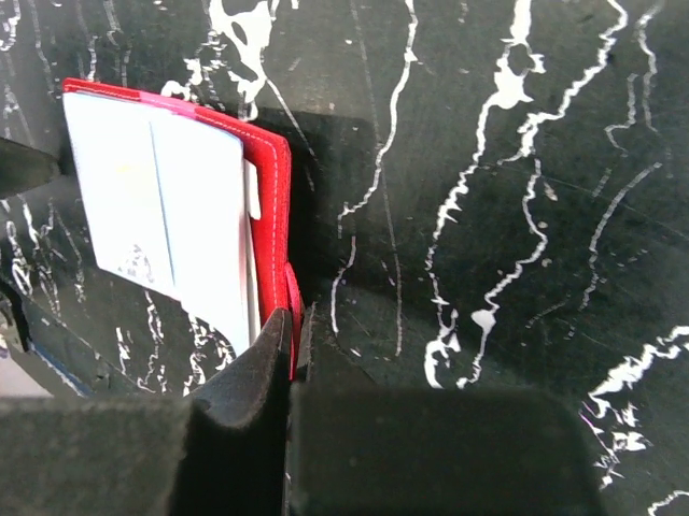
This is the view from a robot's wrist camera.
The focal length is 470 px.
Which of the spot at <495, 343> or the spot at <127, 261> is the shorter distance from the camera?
The spot at <495, 343>.

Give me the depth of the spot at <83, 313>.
32.2 centimeters.

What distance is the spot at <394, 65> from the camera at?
13.5 centimeters.

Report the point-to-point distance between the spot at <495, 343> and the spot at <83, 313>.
29.0 centimeters.

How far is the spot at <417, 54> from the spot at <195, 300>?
14.4 centimeters.

